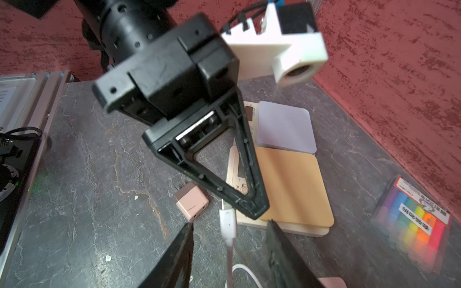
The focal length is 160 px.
<question>What's the approach distance from the fingertips to the lilac scale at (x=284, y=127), in cm?</question>
<answer>27.1 cm from the fingertips.</answer>
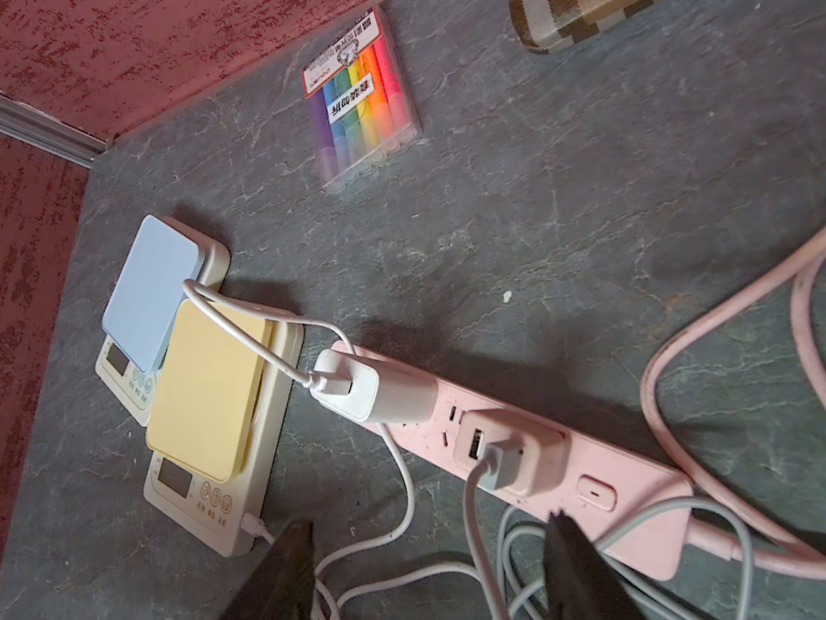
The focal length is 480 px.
<question>What's the approach distance from the fingertips to the pink power strip at (x=621, y=485), in cm?</question>
<answer>9.9 cm from the fingertips.</answer>
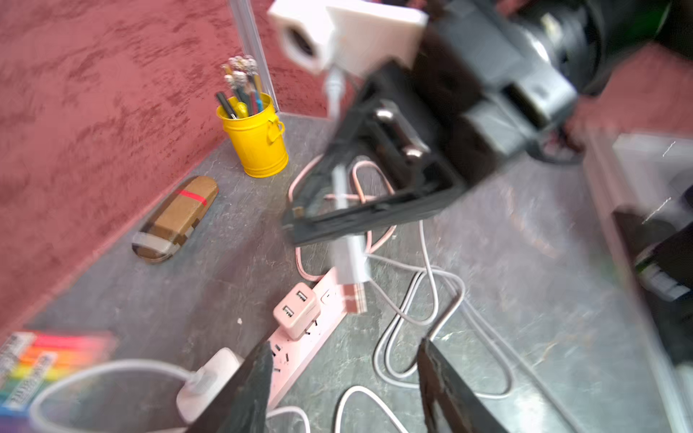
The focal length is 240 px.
<question>What's the approach distance from the fingertips to the white USB plug, in cm?</question>
<answer>3.2 cm from the fingertips.</answer>
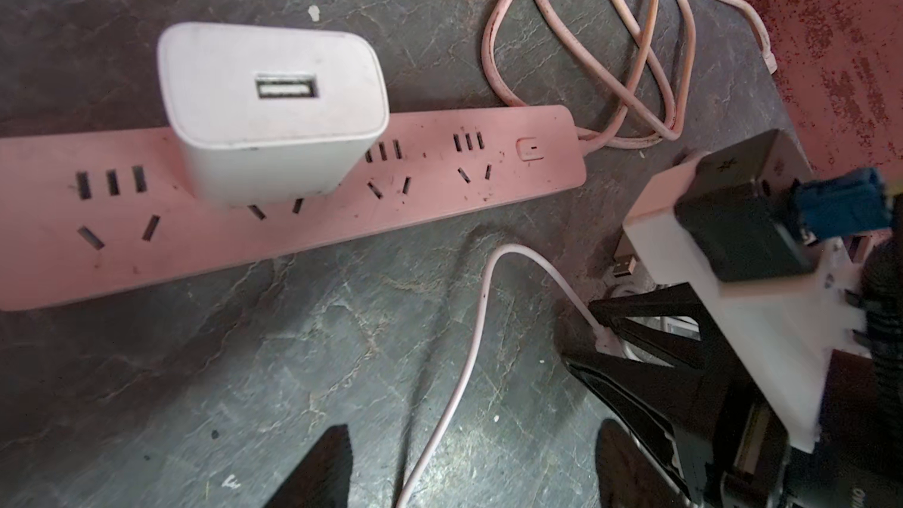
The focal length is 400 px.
<question>What's the approach distance from the fingertips to the white USB adapter, in cm?</question>
<answer>2.6 cm from the fingertips.</answer>
